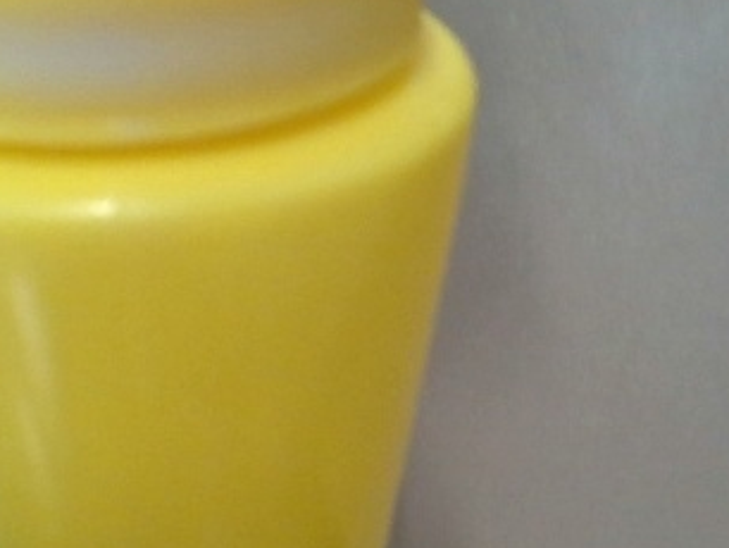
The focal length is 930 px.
<question>How far is the spot at [48, 465] from me, looking through this camera?</question>
<answer>7.1 cm</answer>
<question>Where in the image can you see a yellow squeeze bottle?</question>
<answer>[153, 334]</answer>
<question>what's the real distance the spot at [284, 13] to the spot at [713, 356]</question>
<answer>22.5 cm</answer>
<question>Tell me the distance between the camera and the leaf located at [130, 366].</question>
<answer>No leaf visible</answer>
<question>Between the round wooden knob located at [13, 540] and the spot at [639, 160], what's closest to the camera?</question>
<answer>Not in view</answer>
